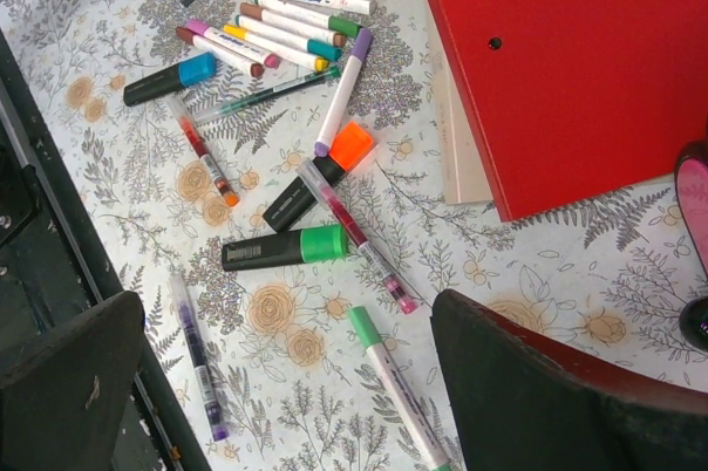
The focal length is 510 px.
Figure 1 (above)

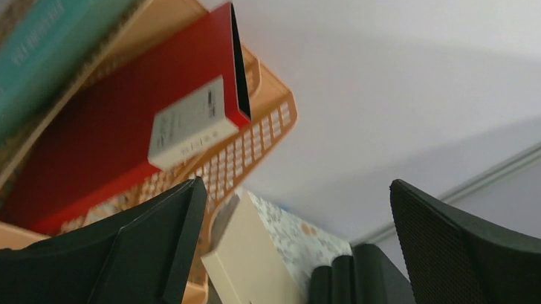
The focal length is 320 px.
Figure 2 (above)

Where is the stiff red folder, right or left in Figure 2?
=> left
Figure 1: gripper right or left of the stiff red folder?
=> left
